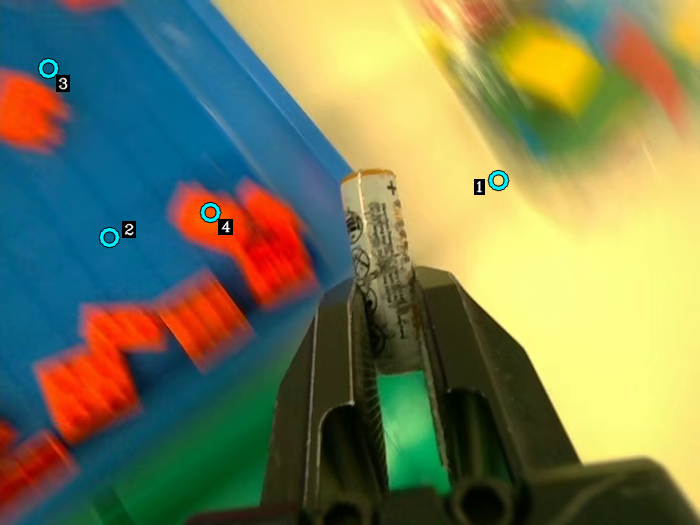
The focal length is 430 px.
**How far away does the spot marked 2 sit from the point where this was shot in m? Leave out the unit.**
0.203

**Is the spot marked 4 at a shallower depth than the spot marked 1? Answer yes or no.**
Yes.

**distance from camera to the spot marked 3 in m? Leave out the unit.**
0.212

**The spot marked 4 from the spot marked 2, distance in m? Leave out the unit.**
0.048

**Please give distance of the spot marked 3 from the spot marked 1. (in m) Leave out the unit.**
0.262

